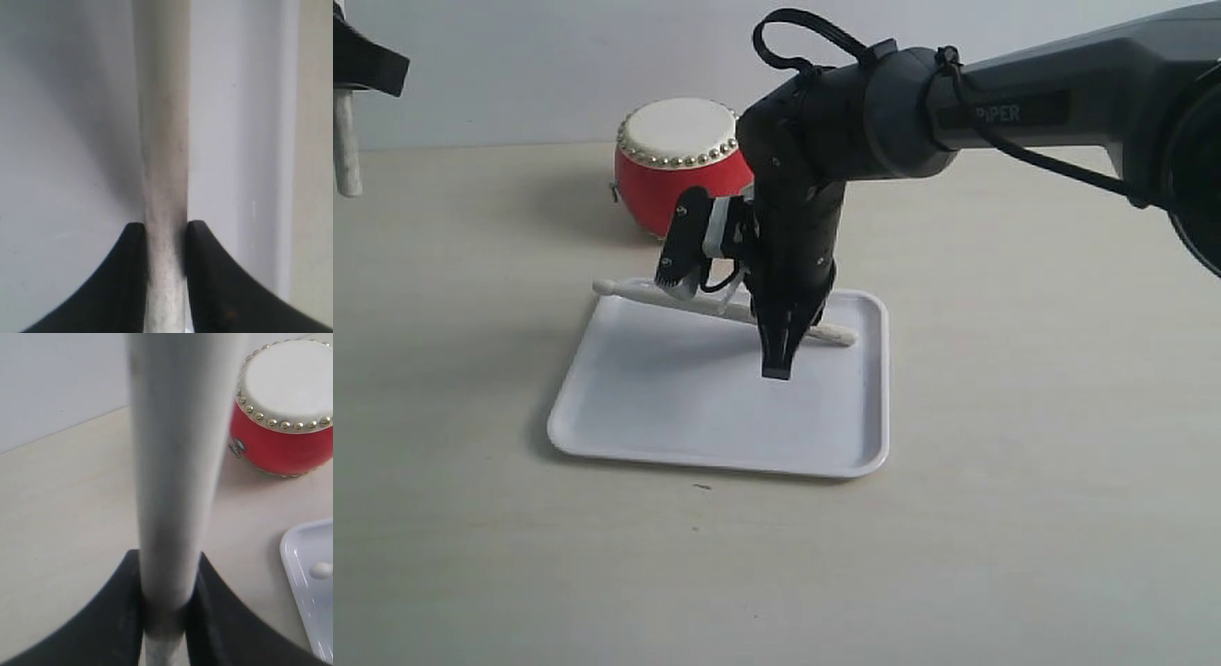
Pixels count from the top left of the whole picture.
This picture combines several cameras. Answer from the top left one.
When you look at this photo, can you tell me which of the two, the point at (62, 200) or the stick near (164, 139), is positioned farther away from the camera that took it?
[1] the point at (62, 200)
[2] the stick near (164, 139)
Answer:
1
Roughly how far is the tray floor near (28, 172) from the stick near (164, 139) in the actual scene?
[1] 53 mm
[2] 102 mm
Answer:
1
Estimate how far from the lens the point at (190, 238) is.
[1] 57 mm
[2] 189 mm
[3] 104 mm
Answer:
3
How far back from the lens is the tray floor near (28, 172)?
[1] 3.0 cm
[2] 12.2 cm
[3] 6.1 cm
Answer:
2
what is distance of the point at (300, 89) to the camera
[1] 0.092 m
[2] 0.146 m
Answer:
2
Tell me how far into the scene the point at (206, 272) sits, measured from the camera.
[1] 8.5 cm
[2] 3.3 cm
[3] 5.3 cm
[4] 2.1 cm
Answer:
1
